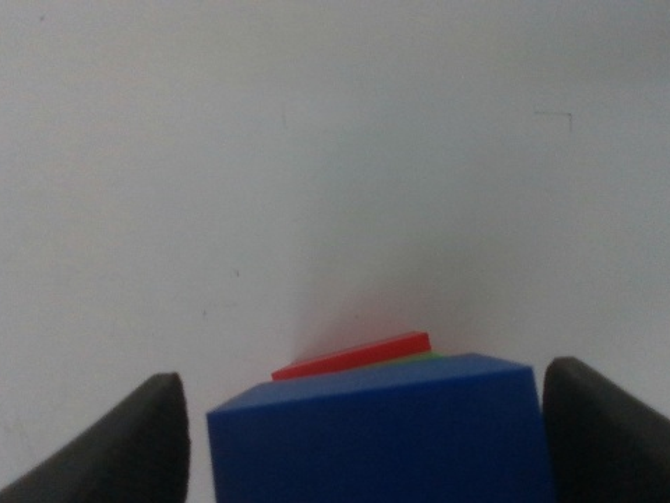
The camera is separated from the red cube @ (x=353, y=355) by 24.1 cm.
The camera is separated from pixel (x=277, y=411) by 9.5 cm.
The camera is separated from pixel (x=3, y=190) by 25.7 cm.
The camera is separated from the blue cube @ (x=374, y=433) by 9.4 cm.
The camera is separated from pixel (x=553, y=310) by 24.9 cm.
